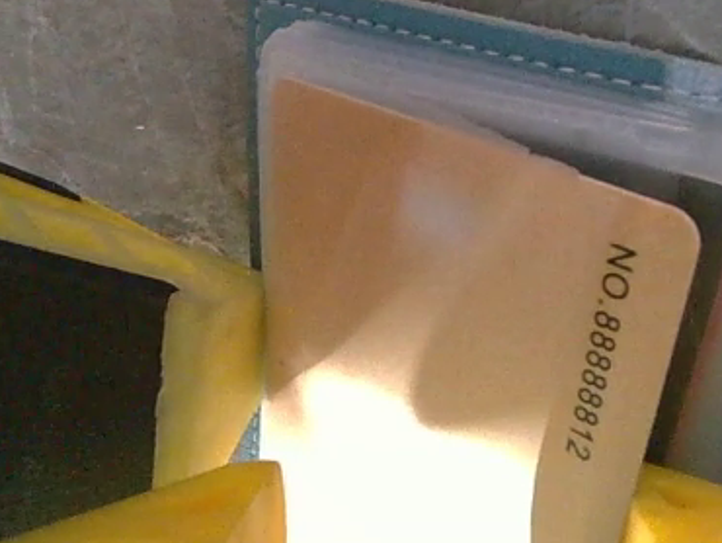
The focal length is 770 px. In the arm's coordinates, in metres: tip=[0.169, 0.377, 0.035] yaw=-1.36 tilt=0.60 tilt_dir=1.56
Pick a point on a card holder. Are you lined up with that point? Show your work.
Card holder: pixel (447, 38)
Where the gripper would land if it went straight down: (450, 481)
Error right in the picture: about -0.008 m
Error up in the picture: about 0.053 m
Picture right, in the arm's axes = (cos(yaw), sin(yaw)) = (cos(-1.36), sin(-1.36)) = (0.209, -0.978)
Picture up, in the arm's axes = (-sin(yaw), cos(yaw)) = (0.978, 0.209)
Move = error right * picture right + error up * picture up = -0.008 * (0.209, -0.978) + 0.053 * (0.978, 0.209) = (0.050, 0.019) m
Goal = tip + move = (0.169, 0.377) + (0.050, 0.019) = (0.219, 0.396) m
Distance to move = sqrt(0.050^2 + 0.019^2) = 0.053 m
Lined up (within 0.02 m)? 0.053 >= 0.02, so no
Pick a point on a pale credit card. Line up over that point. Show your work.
Pale credit card: pixel (428, 311)
Where the gripper would land if it went straight down: (450, 481)
Error right in the picture: about -0.004 m
Error up in the picture: about 0.022 m
Picture right, in the arm's axes = (cos(yaw), sin(yaw)) = (cos(-1.36), sin(-1.36)) = (0.209, -0.978)
Picture up, in the arm's axes = (-sin(yaw), cos(yaw)) = (0.978, 0.209)
Move = error right * picture right + error up * picture up = -0.004 * (0.209, -0.978) + 0.022 * (0.978, 0.209) = (0.021, 0.009) m
Goal = tip + move = (0.169, 0.377) + (0.021, 0.009) = (0.190, 0.386) m
Distance to move = sqrt(0.021^2 + 0.009^2) = 0.023 m
Lined up already (within 0.02 m)? 0.023 >= 0.02, so no
